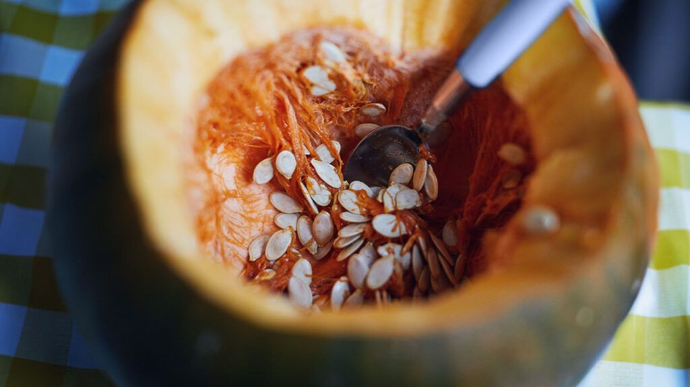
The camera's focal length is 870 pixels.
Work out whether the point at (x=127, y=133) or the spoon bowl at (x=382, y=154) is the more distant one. The spoon bowl at (x=382, y=154).
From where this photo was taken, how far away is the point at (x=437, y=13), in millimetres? About 407 mm.
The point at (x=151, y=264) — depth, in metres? About 0.340 m.
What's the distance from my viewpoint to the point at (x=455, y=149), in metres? About 0.465 m.
